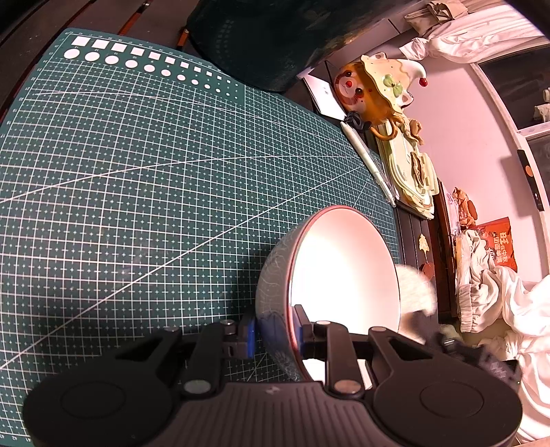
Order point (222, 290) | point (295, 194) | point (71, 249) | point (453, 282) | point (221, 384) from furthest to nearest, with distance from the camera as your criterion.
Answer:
point (453, 282) > point (295, 194) > point (222, 290) > point (71, 249) > point (221, 384)

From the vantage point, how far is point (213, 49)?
22.2 cm

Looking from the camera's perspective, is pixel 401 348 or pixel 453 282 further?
pixel 453 282

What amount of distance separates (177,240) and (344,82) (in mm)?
427

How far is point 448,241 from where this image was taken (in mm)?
942

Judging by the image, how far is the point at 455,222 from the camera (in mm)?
1039

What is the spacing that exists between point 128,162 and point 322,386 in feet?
0.654

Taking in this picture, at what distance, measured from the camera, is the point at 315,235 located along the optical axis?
194 millimetres

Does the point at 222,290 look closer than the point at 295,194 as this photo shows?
Yes

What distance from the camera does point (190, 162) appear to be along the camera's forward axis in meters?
0.208

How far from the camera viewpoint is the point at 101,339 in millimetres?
136

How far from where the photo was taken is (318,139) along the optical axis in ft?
1.145

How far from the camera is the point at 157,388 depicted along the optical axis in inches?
2.15

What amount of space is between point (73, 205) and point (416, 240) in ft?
2.101

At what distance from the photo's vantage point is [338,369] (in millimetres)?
68

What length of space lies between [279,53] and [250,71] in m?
0.046

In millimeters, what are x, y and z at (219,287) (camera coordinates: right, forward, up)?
(-47, 207, -30)

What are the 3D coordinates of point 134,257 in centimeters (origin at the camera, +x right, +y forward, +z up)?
(-10.1, 16.4, -0.4)

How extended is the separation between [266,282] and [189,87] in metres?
0.219

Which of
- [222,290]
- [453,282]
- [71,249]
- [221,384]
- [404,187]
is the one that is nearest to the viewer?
[221,384]

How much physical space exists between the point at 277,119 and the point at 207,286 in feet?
0.746

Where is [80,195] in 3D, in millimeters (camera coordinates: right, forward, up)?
(-139, 141, 40)

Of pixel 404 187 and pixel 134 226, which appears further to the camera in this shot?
pixel 404 187
